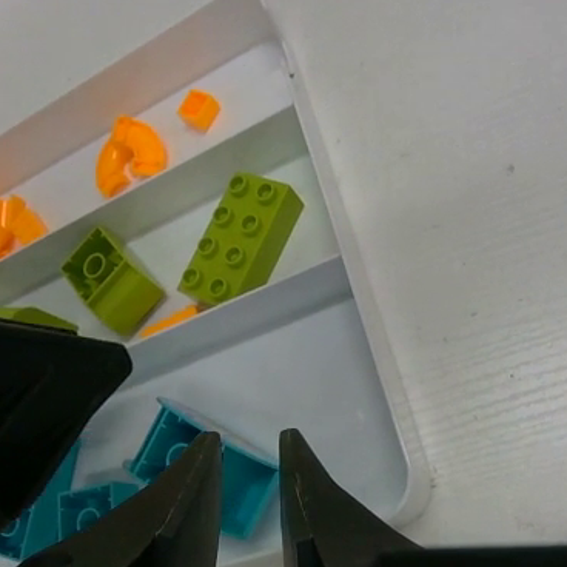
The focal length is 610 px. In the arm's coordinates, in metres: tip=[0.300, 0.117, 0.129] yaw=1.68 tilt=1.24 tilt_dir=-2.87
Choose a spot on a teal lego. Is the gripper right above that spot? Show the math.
Teal lego: pixel (164, 438)
Spot straight below the gripper: (380, 493)
Error right in the image ~ -0.075 m
Error up in the image ~ 0.021 m
Image right, in the arm's axes = (cos(yaw), sin(yaw)) = (cos(1.68), sin(1.68)) = (-0.109, 0.994)
Image up, in the arm's axes = (-sin(yaw), cos(yaw)) = (-0.994, -0.109)
Move = error right * image right + error up * image up = -0.075 * (-0.109, 0.994) + 0.021 * (-0.994, -0.109) = (-0.013, -0.077) m
Goal = tip + move = (0.300, 0.117) + (-0.013, -0.077) = (0.287, 0.040) m
Distance to move = sqrt((-0.013)**2 + (-0.077)**2) = 0.078 m
Lined up (within 0.02 m)? 0.078 >= 0.02, so no
